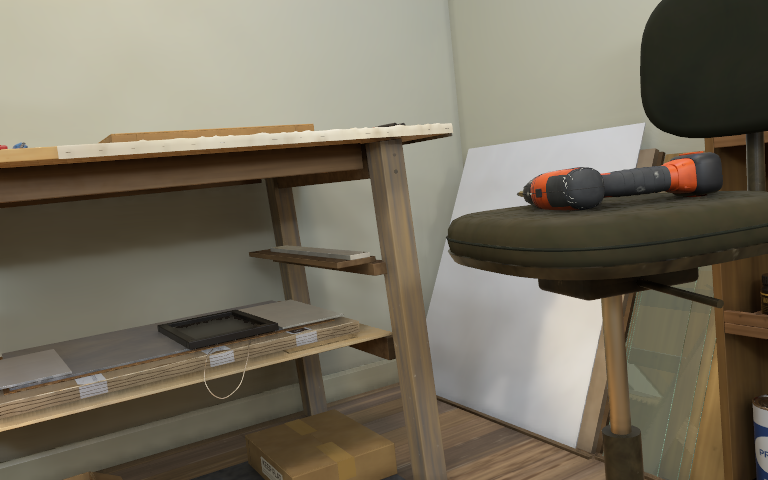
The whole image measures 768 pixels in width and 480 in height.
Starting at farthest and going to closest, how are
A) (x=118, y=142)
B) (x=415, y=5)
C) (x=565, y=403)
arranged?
(x=415, y=5) > (x=565, y=403) > (x=118, y=142)

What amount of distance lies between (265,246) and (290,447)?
0.749 metres

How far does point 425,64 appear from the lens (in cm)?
259.7

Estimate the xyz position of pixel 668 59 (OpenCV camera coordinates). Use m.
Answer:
(0.450, -0.286, 1.043)

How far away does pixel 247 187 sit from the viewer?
87.91 inches

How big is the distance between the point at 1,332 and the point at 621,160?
185.3 centimetres

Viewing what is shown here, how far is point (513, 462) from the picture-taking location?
69.27 inches

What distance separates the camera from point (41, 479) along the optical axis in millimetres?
1918

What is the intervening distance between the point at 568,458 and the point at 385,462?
487mm

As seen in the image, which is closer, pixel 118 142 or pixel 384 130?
pixel 118 142

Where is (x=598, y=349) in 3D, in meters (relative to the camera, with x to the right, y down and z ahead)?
(0.594, 0.303, 1.824)

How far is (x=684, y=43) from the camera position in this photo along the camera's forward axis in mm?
1014

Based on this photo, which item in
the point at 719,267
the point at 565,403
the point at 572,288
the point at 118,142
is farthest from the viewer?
the point at 565,403

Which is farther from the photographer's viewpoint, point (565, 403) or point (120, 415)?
point (120, 415)

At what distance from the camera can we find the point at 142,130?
2053mm

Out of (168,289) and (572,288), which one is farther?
(168,289)

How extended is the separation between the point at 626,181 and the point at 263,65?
1.665 meters

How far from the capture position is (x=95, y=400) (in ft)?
4.331

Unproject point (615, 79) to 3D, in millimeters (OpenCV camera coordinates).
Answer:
(709, -491, 2017)

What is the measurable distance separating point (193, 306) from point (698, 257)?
1746mm

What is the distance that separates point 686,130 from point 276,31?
160.2 centimetres

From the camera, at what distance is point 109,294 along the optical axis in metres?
2.015

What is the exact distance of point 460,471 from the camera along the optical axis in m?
1.739
